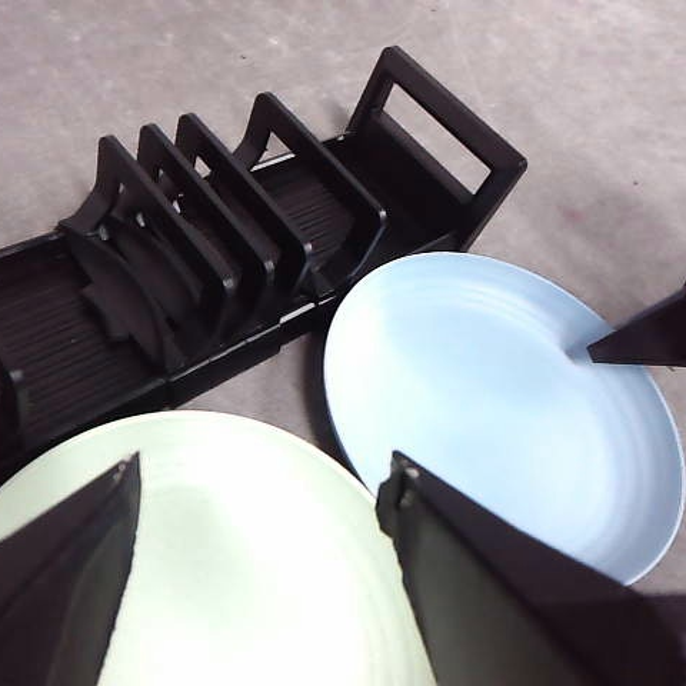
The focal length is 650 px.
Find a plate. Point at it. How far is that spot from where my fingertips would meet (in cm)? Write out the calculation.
Where the fingertips would meet: pixel (265, 475), depth ≈ 13.3 cm
Plate: pixel (459, 365), depth ≈ 38.3 cm
Ahead = object depth - fingertip depth = 38.3 - 13.3 = 25.0 cm
Right of the fingertips ≈ 11.4 cm
Down from the fingertips ≈ -1.4 cm
Total distance = √(ahead² + right² + down²) = √(25.0² + 11.4² + (-1.4)²) = 27.5 cm
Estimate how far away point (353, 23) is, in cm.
58.0
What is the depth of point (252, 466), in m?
0.310
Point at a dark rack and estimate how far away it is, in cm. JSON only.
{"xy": [160, 227], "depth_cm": 30.8}
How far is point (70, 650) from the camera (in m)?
0.095
